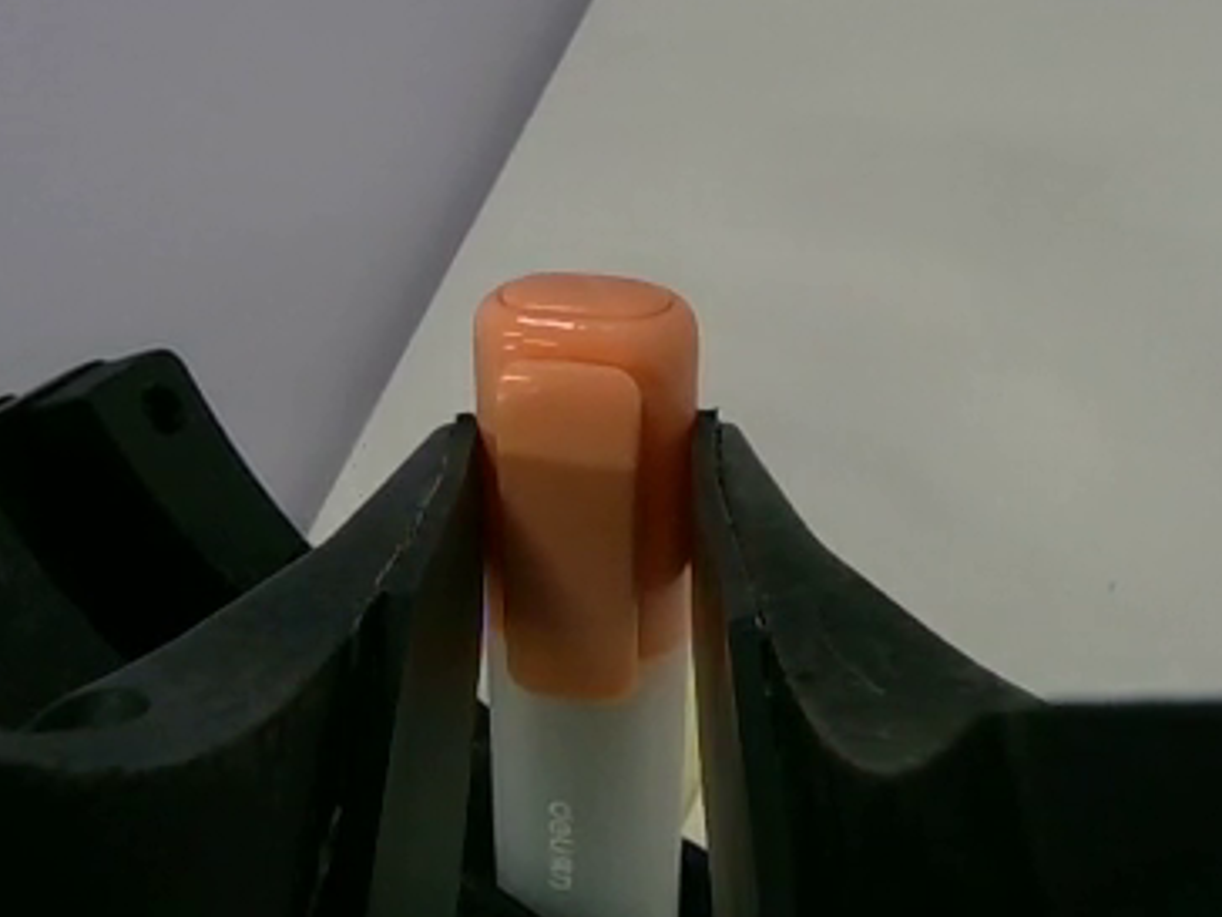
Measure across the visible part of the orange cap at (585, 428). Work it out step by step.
Physical size ≈ 4.6 cm
Endpoints: (585, 277), (585, 696)
Apparent size = 696 - 277 = 419 px
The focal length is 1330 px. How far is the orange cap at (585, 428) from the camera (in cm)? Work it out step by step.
Depth = focal length × physical size / apparent size = 1330 × 4.6 / 419 = 14.6 cm
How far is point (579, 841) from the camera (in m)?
0.156
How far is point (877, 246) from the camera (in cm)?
39.0
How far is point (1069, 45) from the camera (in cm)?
36.3
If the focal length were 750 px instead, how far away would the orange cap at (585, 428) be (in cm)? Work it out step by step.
Depth = focal length × physical size / apparent size = 750 × 4.6 / 419 = 8.2 cm
